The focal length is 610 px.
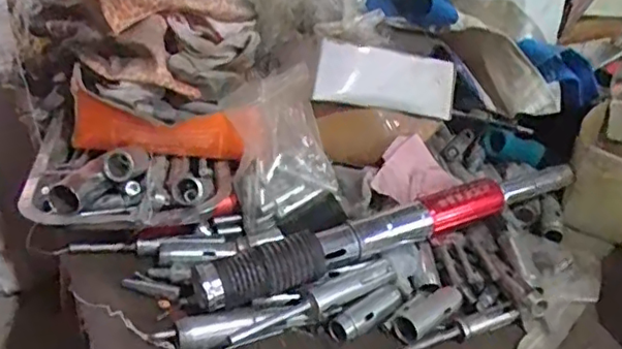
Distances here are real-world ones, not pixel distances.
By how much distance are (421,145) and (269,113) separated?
16.6 cm

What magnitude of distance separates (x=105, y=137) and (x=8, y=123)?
608 mm

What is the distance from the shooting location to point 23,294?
4.318 ft

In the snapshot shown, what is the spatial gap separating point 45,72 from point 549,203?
1.811ft

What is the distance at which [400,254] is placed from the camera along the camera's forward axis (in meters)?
0.553

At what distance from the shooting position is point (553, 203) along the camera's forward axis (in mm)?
652

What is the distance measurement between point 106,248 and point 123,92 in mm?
142

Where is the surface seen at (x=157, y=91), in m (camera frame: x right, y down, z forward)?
(-0.138, -0.075, 0.555)

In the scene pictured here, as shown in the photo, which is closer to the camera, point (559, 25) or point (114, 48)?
point (114, 48)

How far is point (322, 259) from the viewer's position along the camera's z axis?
1.666 feet

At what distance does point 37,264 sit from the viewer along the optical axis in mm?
1280

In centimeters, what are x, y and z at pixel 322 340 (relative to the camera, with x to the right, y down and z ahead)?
(1.0, 13.3, 49.2)

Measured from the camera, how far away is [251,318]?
484 mm

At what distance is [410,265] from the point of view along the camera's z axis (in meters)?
0.558

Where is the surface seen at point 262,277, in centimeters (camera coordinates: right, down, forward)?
(-3.8, 8.1, 48.6)

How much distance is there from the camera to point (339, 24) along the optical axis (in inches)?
25.31

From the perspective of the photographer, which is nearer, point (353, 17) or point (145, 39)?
point (145, 39)

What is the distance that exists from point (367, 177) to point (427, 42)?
189 mm

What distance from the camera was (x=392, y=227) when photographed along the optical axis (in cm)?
54.9

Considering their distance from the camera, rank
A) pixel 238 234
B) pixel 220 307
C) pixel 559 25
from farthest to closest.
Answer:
pixel 559 25, pixel 238 234, pixel 220 307

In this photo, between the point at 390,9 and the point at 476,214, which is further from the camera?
the point at 390,9

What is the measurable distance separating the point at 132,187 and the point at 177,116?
0.075m

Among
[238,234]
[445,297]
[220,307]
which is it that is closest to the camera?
[220,307]
